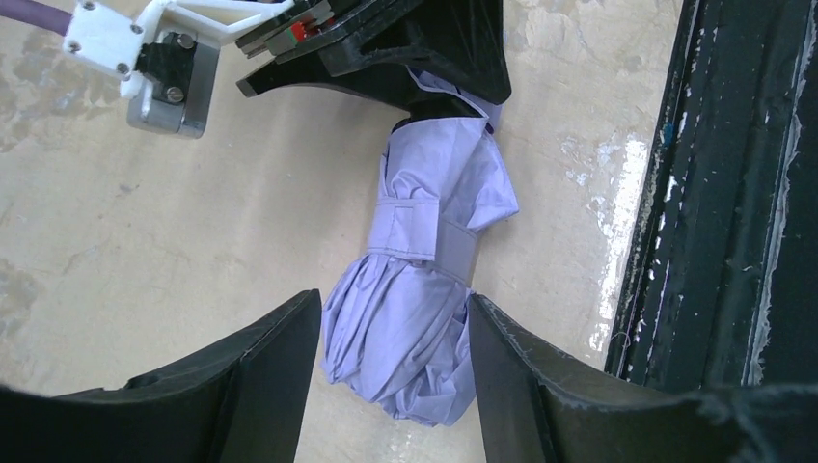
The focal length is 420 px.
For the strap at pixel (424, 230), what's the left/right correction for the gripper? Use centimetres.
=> 1.3 centimetres to the right
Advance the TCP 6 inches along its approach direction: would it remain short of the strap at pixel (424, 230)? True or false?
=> false
